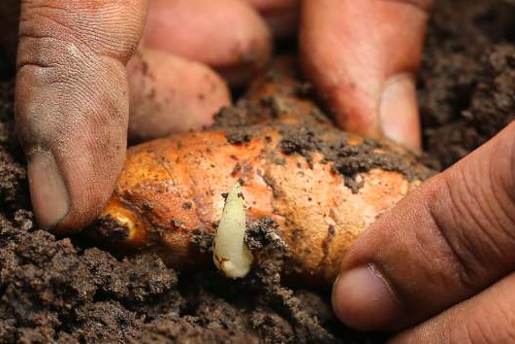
Range to the sprouting bud?
It's about 16.3cm away.
I want to know how far the orange turmeric root is from the camera.
I'd say 17.2cm.
How far away does pixel (150, 235) sit from the point where this was shot?
Somewhere near 16.9cm.
the depth at pixel (402, 100)?
Its depth is about 20.5cm.
So how far away from us is pixel (29, 270) in this picture?
Pixel (29, 270) sits about 15.5cm away.
Find the distance between pixel (50, 223) and the camera.
The camera is 16.2cm from pixel (50, 223).
